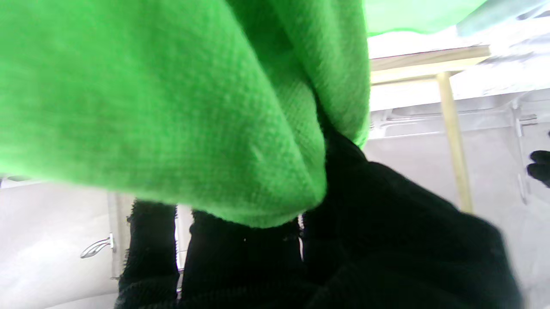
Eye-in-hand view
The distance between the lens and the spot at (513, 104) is 664 mm.
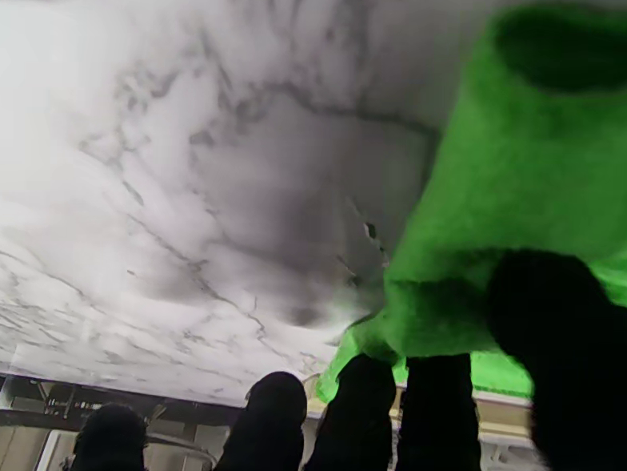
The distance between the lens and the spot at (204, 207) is 104 mm.
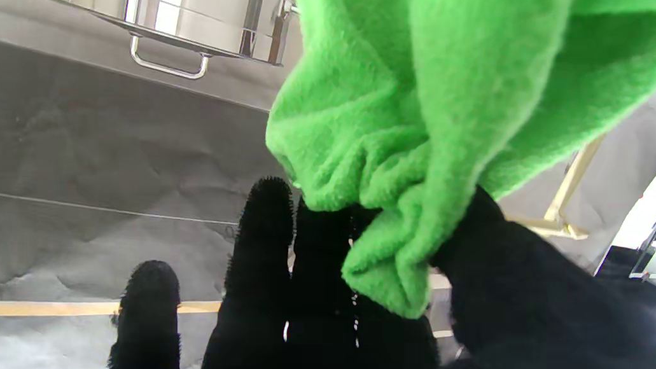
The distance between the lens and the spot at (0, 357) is 427 mm.
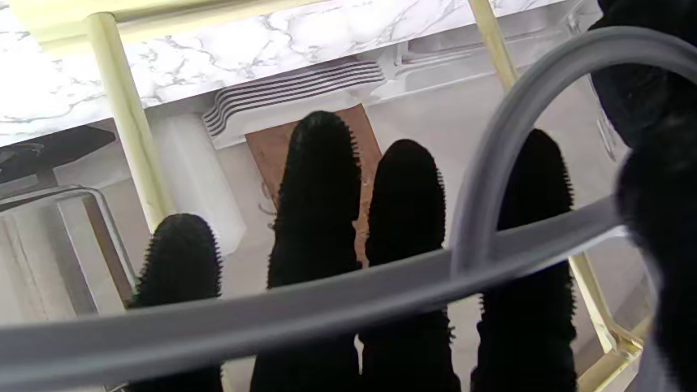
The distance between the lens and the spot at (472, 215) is 79 mm.
